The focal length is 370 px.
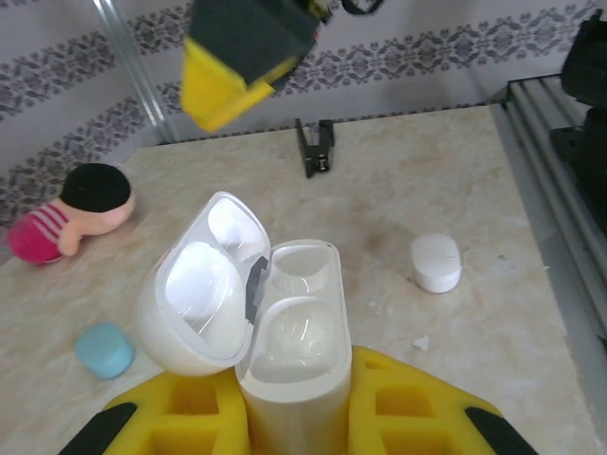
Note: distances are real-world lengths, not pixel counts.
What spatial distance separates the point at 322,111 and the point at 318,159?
0.273 m

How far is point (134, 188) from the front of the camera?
0.669m

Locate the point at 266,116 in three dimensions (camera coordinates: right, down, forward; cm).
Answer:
(-6.5, -24.8, 80.8)

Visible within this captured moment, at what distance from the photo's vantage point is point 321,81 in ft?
2.398

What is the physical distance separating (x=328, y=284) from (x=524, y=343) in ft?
0.831

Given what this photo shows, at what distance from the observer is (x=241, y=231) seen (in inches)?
3.86

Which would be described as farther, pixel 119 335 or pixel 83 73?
pixel 83 73

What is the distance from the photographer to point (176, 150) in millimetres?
772

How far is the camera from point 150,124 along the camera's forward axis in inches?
34.06

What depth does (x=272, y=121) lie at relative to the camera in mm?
811

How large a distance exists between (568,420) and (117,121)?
84.6 cm

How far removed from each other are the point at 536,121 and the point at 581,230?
0.784 feet

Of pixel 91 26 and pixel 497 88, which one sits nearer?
pixel 497 88

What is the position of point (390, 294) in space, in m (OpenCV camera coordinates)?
(0.085, 0.058, 0.339)

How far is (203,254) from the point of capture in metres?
0.079

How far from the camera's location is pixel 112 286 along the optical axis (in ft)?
1.473
